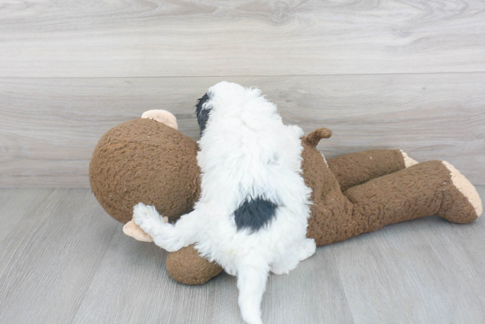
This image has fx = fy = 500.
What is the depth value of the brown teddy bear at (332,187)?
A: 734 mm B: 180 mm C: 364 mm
A: 734 mm
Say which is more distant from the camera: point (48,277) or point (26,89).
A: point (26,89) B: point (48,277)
A: point (26,89)
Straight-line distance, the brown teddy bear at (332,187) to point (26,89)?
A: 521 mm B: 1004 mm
A: 521 mm
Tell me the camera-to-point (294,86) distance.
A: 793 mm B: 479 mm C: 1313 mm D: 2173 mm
A: 793 mm
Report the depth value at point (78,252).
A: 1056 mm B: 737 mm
B: 737 mm
